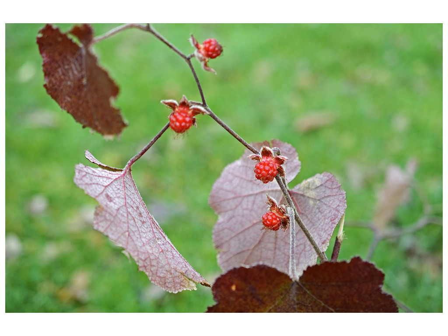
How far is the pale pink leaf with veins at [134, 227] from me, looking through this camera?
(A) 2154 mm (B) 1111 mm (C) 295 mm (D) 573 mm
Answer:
(C)
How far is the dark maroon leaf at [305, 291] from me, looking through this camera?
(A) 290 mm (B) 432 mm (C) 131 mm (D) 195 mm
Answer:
(A)
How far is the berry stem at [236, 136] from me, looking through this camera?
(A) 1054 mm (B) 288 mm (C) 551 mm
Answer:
(B)
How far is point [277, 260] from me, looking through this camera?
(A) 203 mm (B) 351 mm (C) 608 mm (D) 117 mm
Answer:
(B)
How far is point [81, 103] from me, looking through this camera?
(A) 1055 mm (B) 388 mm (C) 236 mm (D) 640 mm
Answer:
(B)
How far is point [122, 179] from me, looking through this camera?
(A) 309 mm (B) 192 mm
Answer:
(A)
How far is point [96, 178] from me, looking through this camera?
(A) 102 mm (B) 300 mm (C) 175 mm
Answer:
(B)
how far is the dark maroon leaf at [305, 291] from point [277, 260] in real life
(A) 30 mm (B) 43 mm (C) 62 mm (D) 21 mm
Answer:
(C)
